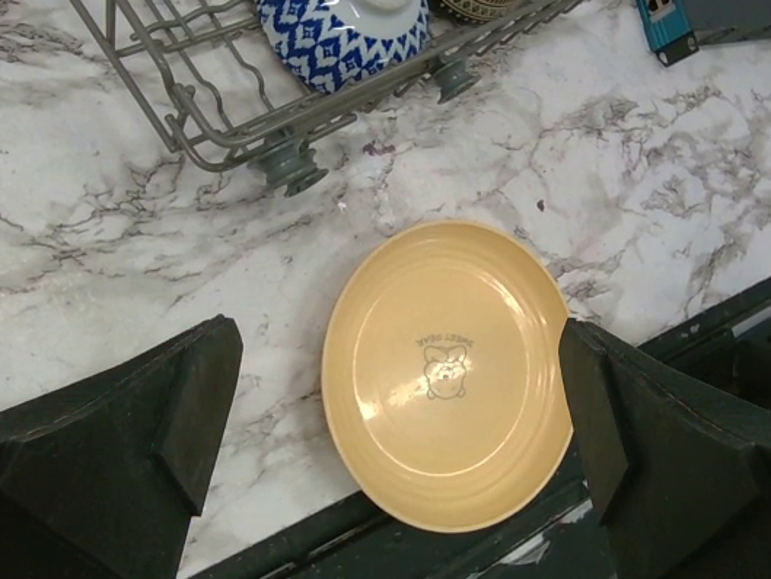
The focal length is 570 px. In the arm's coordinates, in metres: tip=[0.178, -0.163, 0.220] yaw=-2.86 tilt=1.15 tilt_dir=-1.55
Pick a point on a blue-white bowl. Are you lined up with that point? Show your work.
Blue-white bowl: at (343, 8)
Spot straight below the gripper: (237, 361)
Offset right in the image ~ 0.035 m
Offset up in the image ~ 0.200 m
Image right, in the arm's axes = (cos(yaw), sin(yaw)) = (cos(-2.86), sin(-2.86)) = (-0.961, -0.278)
Image up, in the arm's axes = (-sin(yaw), cos(yaw)) = (0.278, -0.961)
Move = offset right * image right + offset up * image up = 0.035 * (-0.961, -0.278) + 0.200 * (0.278, -0.961) = (0.022, -0.202) m
Goal = tip + move = (0.178, -0.163) + (0.022, -0.202) = (0.200, -0.365) m
Distance to move = sqrt(0.022**2 + (-0.202)**2) = 0.203 m
Lined up (within 0.02 m)? 0.203 >= 0.02, so no
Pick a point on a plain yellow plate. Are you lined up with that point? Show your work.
Plain yellow plate: at (443, 397)
Spot straight below the gripper: (237, 361)
Offset right in the image ~ 0.137 m
Offset up in the image ~ -0.022 m
Image right, in the arm's axes = (cos(yaw), sin(yaw)) = (cos(-2.86), sin(-2.86)) = (-0.961, -0.278)
Image up, in the arm's axes = (-sin(yaw), cos(yaw)) = (0.278, -0.961)
Move = offset right * image right + offset up * image up = 0.137 * (-0.961, -0.278) + (-0.022) * (0.278, -0.961) = (-0.138, -0.017) m
Goal = tip + move = (0.178, -0.163) + (-0.138, -0.017) = (0.040, -0.180) m
Distance to move = sqrt((-0.138)**2 + (-0.017)**2) = 0.139 m
Lined up (within 0.02 m)? 0.139 >= 0.02, so no
